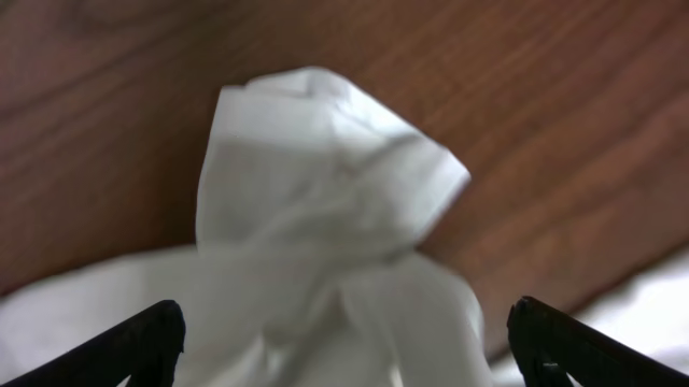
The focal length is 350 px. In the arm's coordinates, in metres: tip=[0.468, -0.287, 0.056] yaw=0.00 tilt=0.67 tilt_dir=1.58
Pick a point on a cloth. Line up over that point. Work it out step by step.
Cloth: at (321, 307)
Going straight down, the gripper lands at: (345, 299)
Offset right in the picture ≈ -0.010 m
Offset up in the picture ≈ -0.004 m
Picture right, in the arm's axes = (cos(yaw), sin(yaw)) = (cos(0.00), sin(0.00)) = (1.000, 0.000)
Picture up, in the arm's axes = (-sin(yaw), cos(yaw)) = (0.000, 1.000)
Move = offset right × picture right + offset up × picture up = -0.010 × (1.000, 0.000) + (-0.004) × (0.000, 1.000) = (-0.010, -0.004) m
Goal = tip + move = (0.468, -0.287) + (-0.010, -0.004) = (0.458, -0.291) m
Distance to move = √((-0.010)² + (-0.004)²) = 0.011 m
Lined up before the move (within 0.02 m)? 0.011 < 0.02, so yes
